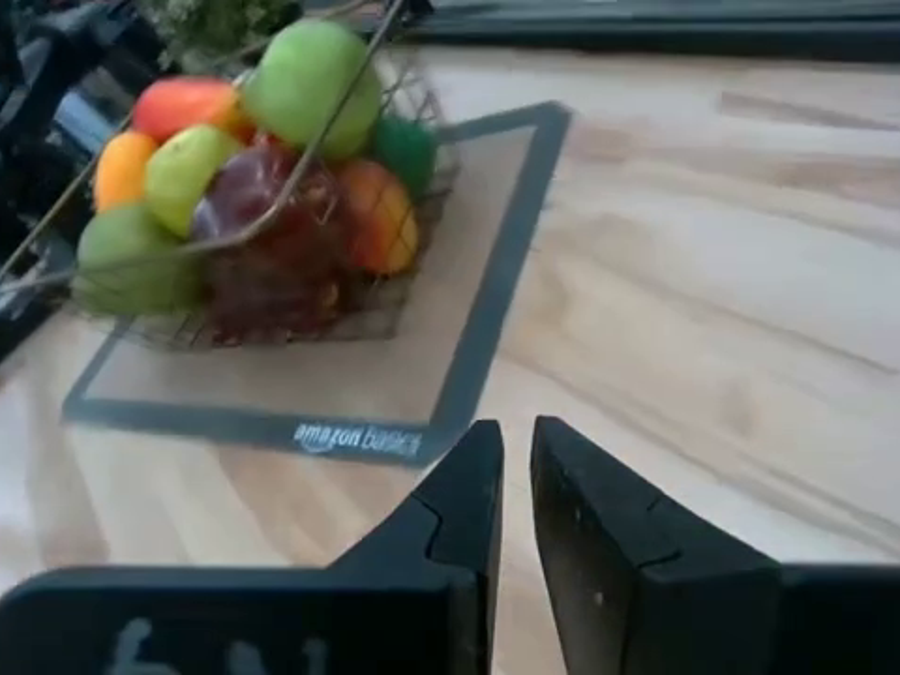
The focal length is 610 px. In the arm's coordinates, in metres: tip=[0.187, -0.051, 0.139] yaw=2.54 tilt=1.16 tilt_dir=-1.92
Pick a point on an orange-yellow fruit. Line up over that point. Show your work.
Orange-yellow fruit: at (374, 195)
Going straight down, the gripper lands at: (698, 654)
Offset right in the image ≈ -0.109 m
Offset up in the image ≈ 0.247 m
Image right, in the arm's axes = (cos(yaw), sin(yaw)) = (cos(2.54), sin(2.54)) = (-0.824, 0.566)
Image up, in the arm's axes = (-sin(yaw), cos(yaw)) = (-0.566, -0.824)
Move = offset right × image right + offset up × image up = -0.109 × (-0.824, 0.566) + 0.247 × (-0.566, -0.824) = (-0.050, -0.265) m
Target = tip + move = (0.187, -0.051) + (-0.050, -0.265) = (0.137, -0.316) m
Distance to move = √((-0.050)² + (-0.265)²) = 0.270 m
Already lined up (within 0.02 m)? 0.270 ≥ 0.02, so no
